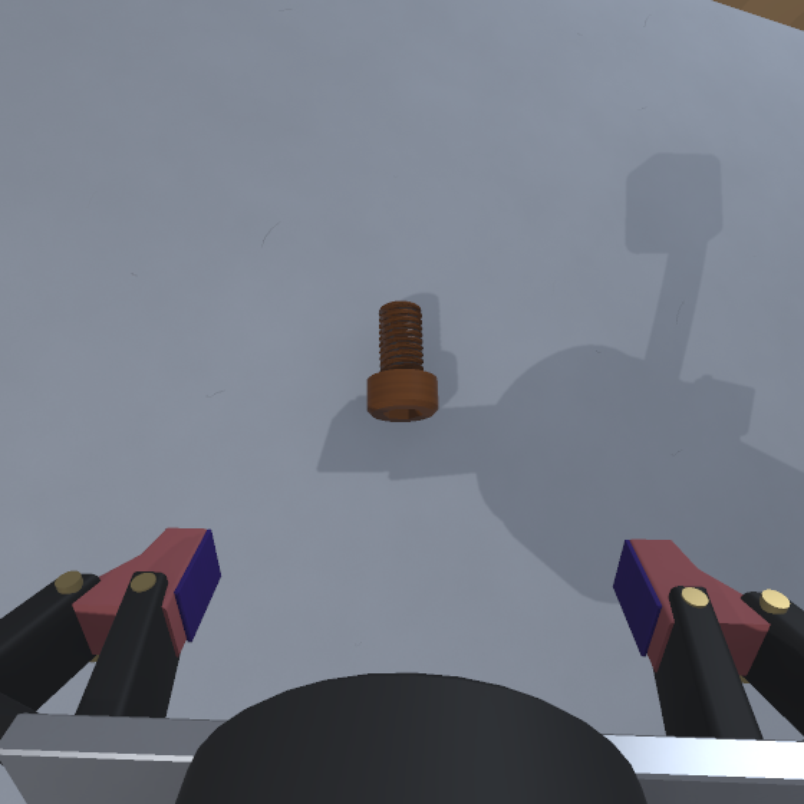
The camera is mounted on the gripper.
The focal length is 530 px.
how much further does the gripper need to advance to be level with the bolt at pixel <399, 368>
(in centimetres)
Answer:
11.4 cm
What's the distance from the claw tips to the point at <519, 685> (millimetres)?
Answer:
135 mm
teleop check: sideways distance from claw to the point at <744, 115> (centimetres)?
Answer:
right by 22.3 cm
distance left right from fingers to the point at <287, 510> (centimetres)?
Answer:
left by 5.3 cm
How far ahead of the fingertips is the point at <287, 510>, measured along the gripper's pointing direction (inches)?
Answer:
3.1 in
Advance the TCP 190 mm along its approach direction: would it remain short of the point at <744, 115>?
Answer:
yep
